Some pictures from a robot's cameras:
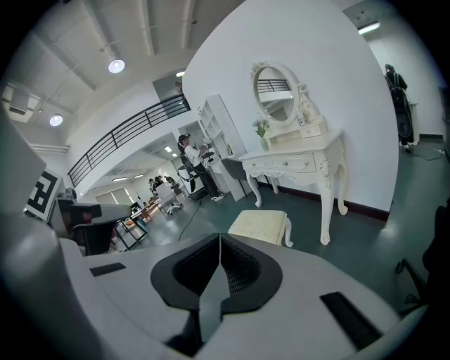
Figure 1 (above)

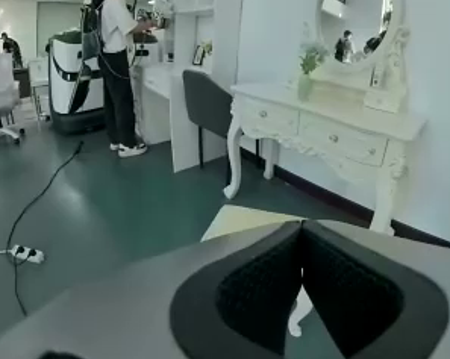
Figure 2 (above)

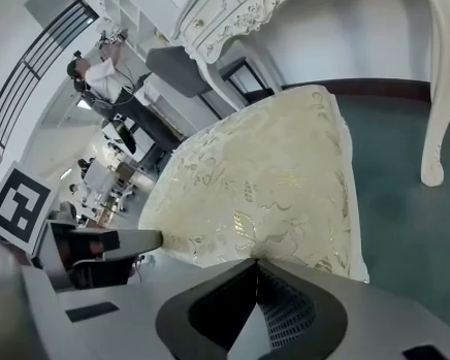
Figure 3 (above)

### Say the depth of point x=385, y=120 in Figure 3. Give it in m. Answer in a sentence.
The range from the camera to point x=385, y=120 in Figure 3 is 0.42 m.

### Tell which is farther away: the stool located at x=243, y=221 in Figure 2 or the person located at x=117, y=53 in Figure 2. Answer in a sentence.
Depth comparison of the stool located at x=243, y=221 in Figure 2 and the person located at x=117, y=53 in Figure 2: the farther is the person.

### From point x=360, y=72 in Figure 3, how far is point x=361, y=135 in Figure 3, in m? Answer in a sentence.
The vector from point x=360, y=72 in Figure 3 to point x=361, y=135 in Figure 3 has a length of 0.35 m.

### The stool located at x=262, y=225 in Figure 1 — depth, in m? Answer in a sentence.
Seen from the camera, the stool located at x=262, y=225 in Figure 1 lies at a depth of 0.63 m.

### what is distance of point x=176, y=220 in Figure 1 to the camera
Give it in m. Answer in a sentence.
Point x=176, y=220 in Figure 1 is at a depth of 2.45 m.

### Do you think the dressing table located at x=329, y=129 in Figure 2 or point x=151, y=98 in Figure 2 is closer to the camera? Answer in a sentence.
Comparing the dressing table located at x=329, y=129 in Figure 2 and point x=151, y=98 in Figure 2, the smaller distance from the camera belongs to the dressing table located at x=329, y=129 in Figure 2.

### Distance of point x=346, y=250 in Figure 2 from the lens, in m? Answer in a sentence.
Along the camera's viewing axis, point x=346, y=250 in Figure 2 is 0.08 m out.

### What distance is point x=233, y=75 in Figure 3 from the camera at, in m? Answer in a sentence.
Looking through the camera, point x=233, y=75 in Figure 3 is about 1.23 m away.

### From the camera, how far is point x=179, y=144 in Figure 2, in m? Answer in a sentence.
From where the picture was taken, point x=179, y=144 in Figure 2 is about 1.86 m away.

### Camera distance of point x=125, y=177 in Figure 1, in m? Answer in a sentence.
The estimated depth of point x=125, y=177 in Figure 1 from the camera is 3.83 m.

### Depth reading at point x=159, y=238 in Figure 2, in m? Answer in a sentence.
Measured from the camera, point x=159, y=238 in Figure 2 is 1.39 m away.

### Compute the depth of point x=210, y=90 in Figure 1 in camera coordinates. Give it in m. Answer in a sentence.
The estimated depth of point x=210, y=90 in Figure 1 from the camera is 1.79 m.

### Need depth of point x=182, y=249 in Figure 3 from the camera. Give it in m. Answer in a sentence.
Measured from the camera, point x=182, y=249 in Figure 3 is 0.16 m away.

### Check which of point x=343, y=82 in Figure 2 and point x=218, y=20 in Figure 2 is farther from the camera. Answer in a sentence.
Of point x=343, y=82 in Figure 2 and point x=218, y=20 in Figure 2, the one with the larger depth is point x=218, y=20 in Figure 2.

